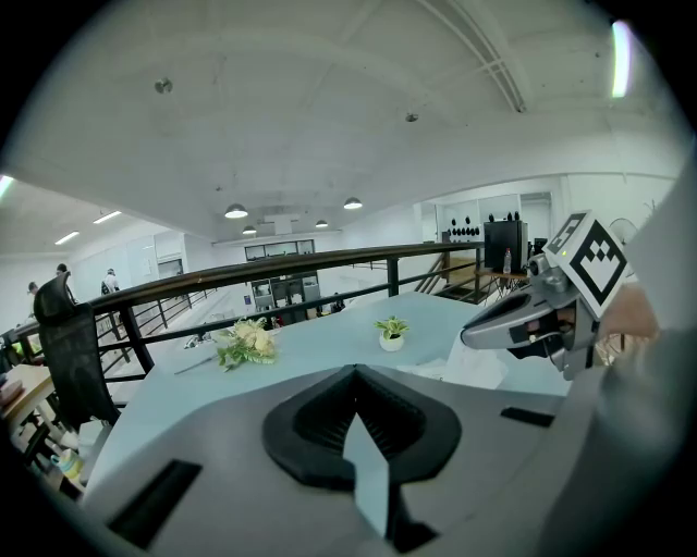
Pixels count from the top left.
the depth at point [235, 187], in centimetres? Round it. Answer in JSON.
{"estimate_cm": 357}

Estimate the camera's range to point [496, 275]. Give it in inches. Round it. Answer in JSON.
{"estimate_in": 49}

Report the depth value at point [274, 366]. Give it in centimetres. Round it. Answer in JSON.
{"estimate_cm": 36}

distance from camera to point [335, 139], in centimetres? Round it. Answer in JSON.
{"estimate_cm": 281}

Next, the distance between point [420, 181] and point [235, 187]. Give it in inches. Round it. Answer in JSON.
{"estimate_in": 188}

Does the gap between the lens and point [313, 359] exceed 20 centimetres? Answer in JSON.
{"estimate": true}

